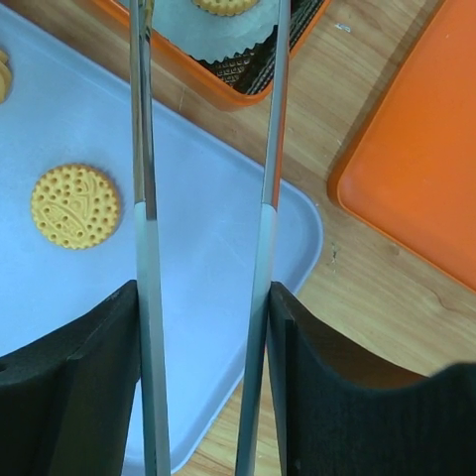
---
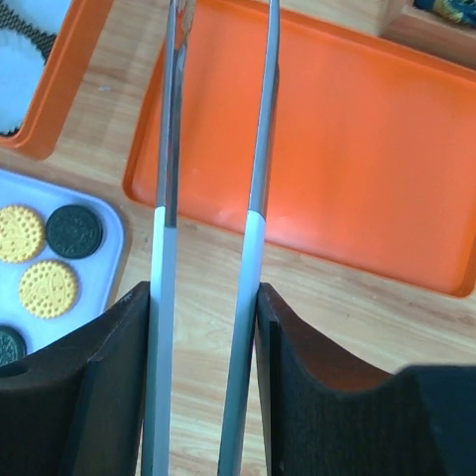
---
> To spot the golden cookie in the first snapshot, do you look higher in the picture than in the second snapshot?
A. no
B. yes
B
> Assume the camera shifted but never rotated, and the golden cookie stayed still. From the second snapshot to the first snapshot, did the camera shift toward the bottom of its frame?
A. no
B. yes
B
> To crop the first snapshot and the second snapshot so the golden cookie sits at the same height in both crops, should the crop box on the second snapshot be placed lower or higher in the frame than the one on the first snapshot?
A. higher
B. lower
B
